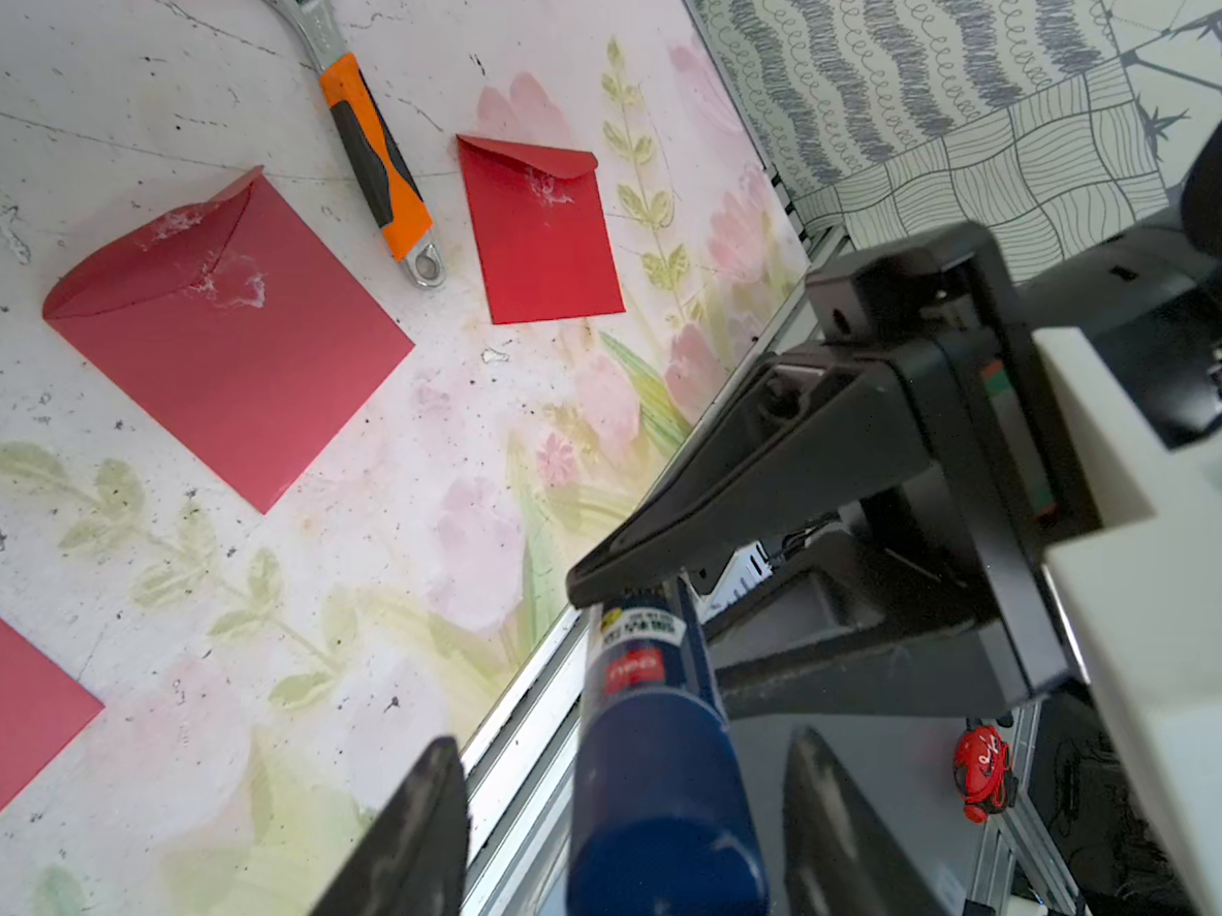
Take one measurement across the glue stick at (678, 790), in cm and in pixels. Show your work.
True span ≈ 2.3 cm
Opposite edges: (571, 818), (740, 775)
Apparent span = sqrt((740 - 571)^2 + (818 - 775)^2) = 174 px
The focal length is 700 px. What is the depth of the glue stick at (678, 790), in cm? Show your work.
Depth = focal length * true span / apparent span = 700 * 2.3 / 174 = 9.3 cm
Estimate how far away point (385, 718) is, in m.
0.33
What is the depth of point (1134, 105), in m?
0.54
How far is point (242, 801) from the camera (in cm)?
28.7
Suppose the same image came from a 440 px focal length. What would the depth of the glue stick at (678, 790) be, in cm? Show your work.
Depth = focal length * true span / apparent span = 440 * 2.3 / 174 = 5.8 cm
